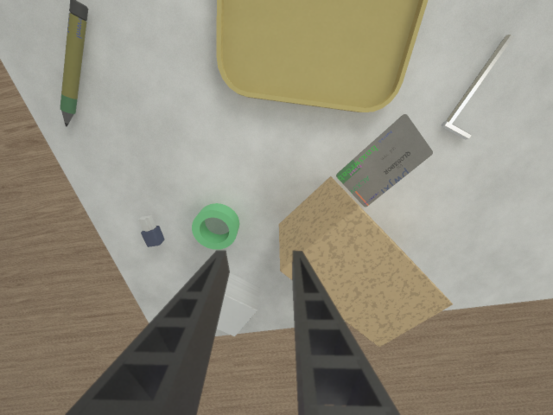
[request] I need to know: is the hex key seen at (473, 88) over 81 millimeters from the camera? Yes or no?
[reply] yes
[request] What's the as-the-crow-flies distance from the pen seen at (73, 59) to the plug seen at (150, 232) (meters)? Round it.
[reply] 0.16 meters
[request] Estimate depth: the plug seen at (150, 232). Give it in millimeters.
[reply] 237 millimeters
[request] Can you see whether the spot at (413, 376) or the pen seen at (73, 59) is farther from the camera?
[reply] the spot at (413, 376)
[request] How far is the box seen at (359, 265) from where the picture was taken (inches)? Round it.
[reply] 7 inches
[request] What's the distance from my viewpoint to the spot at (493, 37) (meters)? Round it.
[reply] 0.18 meters
